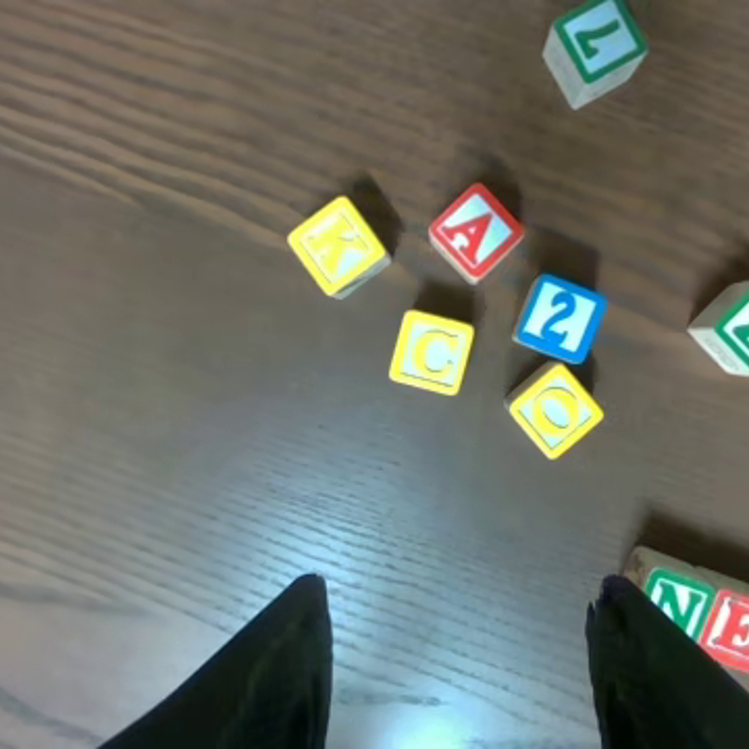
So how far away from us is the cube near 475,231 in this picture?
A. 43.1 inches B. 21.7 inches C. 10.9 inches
C

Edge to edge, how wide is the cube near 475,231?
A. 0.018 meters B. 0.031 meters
B

